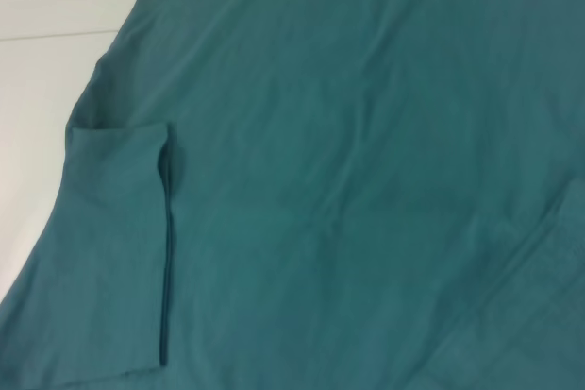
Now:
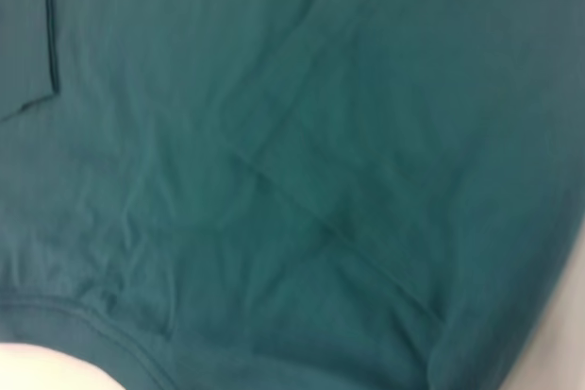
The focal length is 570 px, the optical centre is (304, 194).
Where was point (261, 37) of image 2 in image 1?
[384, 371]
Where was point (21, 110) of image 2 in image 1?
[122, 376]
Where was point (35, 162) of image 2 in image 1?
out of view
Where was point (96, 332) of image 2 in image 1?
out of view
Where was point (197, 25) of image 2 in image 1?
[317, 338]
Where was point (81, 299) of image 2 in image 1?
out of view
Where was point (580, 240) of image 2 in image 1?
out of view
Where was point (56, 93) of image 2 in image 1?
[162, 366]
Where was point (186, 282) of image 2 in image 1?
out of view
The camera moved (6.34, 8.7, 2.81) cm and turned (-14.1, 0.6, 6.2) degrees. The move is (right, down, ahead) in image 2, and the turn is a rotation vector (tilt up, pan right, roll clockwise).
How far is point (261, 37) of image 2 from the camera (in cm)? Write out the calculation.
Same point in image 1: (384, 371)
Lens distortion: small
Corrected for the turn = (384, 371) rotated by (14.1, -0.6, -6.2) degrees = (385, 217)
Parallax in y = 217 - 37 = 180 px
Pixels from centre = 217 - 194 = 23 px
Depth = (focal length · move down - pixels from centre · move ahead) / parallax = (570 · 8.7 - 23 · 2.81) / 180 = (4959 - 64.63) / 180 = 4894.37 / 180 = 27.2 cm
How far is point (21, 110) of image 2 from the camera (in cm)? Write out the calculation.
Same point in image 1: (122, 376)
Lens distortion: small
Corrected for the turn = (122, 376) rotated by (14.1, -0.6, -6.2) degrees = (137, 248)
Parallax in y = 248 - 110 = 138 px
Pixels from centre = 248 - 194 = 54 px
Depth = (focal length · move down - pixels from centre · move ahead) / parallax = (570 · 8.7 - 54 · 2.81) / 138 = (4959 - 151.74) / 138 = 4807.26 / 138 = 34.8 cm
